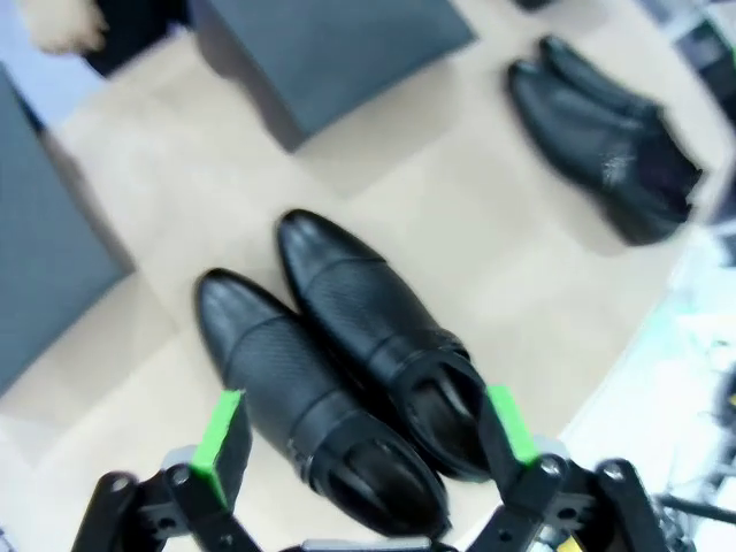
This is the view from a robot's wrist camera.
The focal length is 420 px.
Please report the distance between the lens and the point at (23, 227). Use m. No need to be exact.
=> 0.24 metres
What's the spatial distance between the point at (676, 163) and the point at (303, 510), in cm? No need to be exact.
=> 52 centimetres
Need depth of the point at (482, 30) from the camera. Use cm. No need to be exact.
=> 44 centimetres
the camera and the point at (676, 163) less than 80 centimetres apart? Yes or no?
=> yes
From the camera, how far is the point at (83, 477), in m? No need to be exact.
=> 0.29 metres
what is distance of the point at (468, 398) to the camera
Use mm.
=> 287 millimetres
